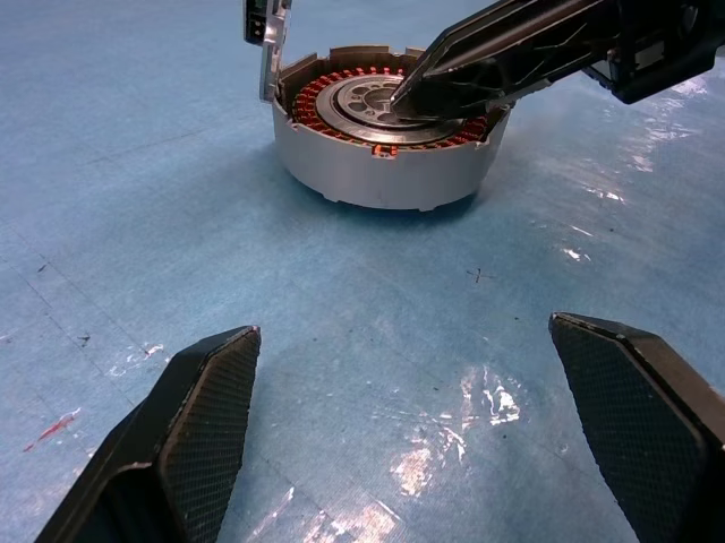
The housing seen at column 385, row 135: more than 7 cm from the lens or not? Yes
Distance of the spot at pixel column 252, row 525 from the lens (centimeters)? 9.2 cm
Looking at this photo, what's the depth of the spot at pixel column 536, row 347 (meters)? 0.132 m
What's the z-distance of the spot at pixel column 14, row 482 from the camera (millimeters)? 92 mm
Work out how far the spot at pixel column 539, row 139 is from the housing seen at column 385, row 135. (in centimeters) 10.6 cm
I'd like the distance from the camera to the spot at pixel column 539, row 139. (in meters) 0.218 m
